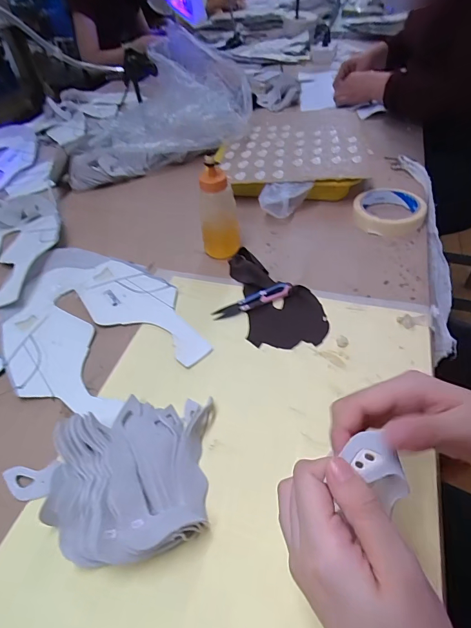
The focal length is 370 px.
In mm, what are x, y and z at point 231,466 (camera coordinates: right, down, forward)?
(-4, 130, 314)

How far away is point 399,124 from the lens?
85.7cm

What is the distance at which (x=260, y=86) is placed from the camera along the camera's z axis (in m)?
1.086

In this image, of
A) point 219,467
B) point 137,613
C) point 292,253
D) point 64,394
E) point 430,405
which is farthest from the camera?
point 292,253

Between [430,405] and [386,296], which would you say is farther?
[386,296]

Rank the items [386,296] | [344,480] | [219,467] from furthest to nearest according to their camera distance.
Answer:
[386,296] → [219,467] → [344,480]

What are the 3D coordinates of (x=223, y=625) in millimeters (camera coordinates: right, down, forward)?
(-8, 206, 243)

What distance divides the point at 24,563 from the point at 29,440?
4.05 inches

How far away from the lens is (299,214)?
1.868 ft

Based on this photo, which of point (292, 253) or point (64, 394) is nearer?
point (64, 394)

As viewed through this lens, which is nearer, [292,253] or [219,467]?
[219,467]

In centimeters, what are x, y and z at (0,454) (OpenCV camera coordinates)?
(-21.5, 12.8, 33.6)

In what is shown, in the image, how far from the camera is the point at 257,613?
24.8 cm

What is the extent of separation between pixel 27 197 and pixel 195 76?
1.203ft

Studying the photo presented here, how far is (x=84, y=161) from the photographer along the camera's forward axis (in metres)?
0.661

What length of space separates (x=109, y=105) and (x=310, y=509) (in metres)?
1.193

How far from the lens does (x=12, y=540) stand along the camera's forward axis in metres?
0.288

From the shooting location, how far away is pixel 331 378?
0.364m

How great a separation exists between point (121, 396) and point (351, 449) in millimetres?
242

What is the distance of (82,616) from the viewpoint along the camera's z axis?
0.833ft

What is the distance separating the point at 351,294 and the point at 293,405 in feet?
0.548

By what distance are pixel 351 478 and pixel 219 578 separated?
144 millimetres

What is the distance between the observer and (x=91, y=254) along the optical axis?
0.512 metres
